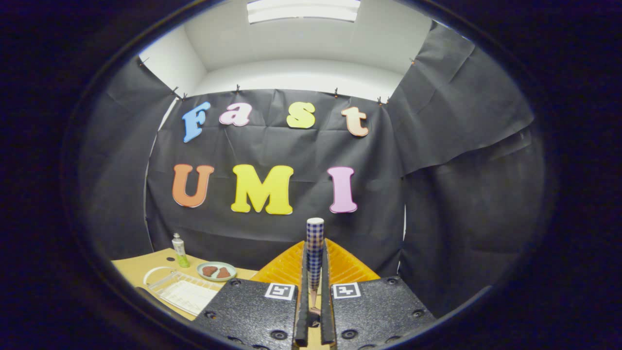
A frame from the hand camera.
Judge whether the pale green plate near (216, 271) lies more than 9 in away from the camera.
yes
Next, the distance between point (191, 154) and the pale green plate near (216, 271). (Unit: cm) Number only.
80.3
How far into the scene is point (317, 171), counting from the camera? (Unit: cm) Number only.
90.0
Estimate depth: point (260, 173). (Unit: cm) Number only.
83.6
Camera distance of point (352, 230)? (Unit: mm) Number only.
834
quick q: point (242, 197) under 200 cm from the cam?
yes
